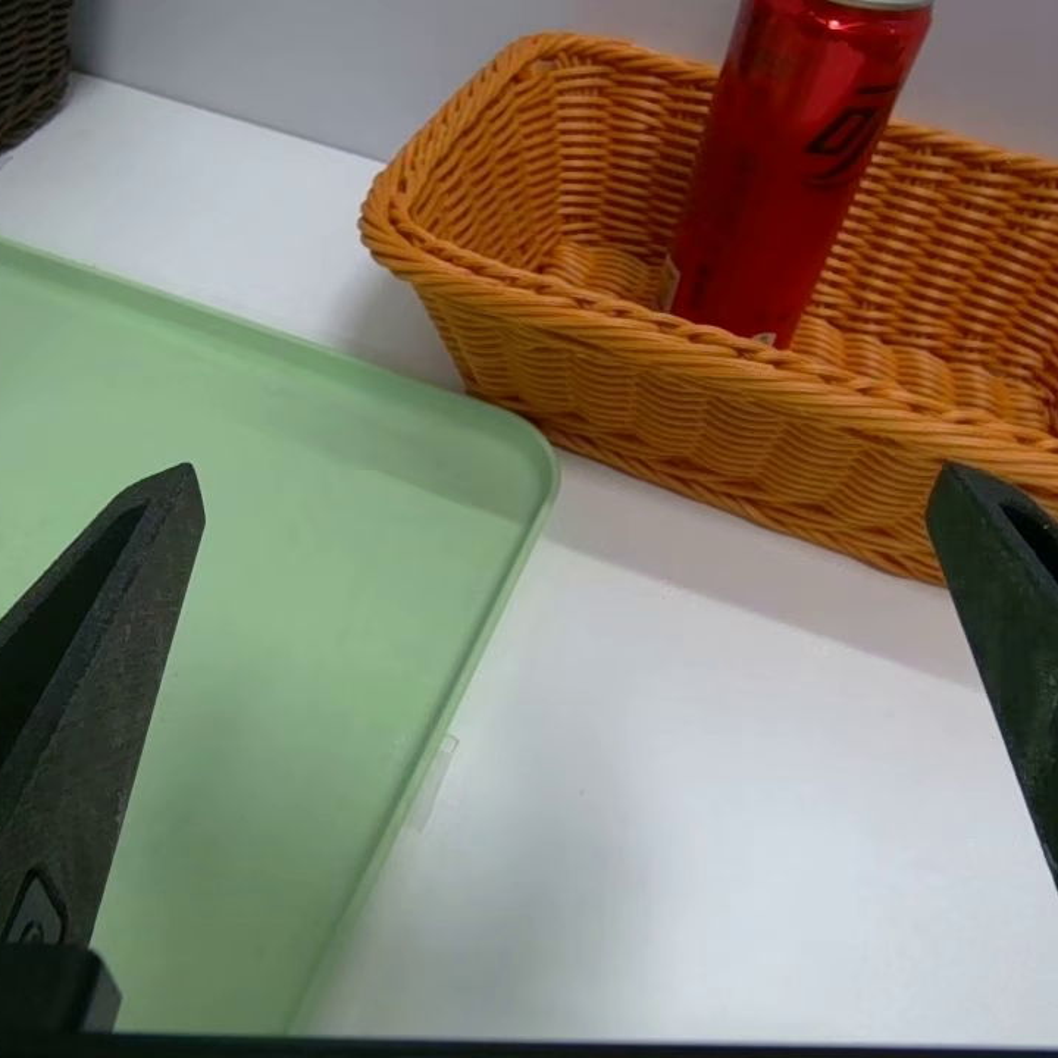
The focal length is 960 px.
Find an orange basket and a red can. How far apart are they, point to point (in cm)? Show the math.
Orange basket: pixel (1042, 343), depth ≈ 39.2 cm
Red can: pixel (820, 56), depth ≈ 27.8 cm
Offset in the image plane ≈ 14.6 cm
Depth offset = 39.2 - 27.8 = 11.4 cm
Straight-line distance = √(offset in the image plane² + depth offset²) = √(14.6² + 11.4²) = 18.5 cm
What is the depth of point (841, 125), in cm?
29.1
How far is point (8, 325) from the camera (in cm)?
37.2
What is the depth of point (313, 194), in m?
0.464
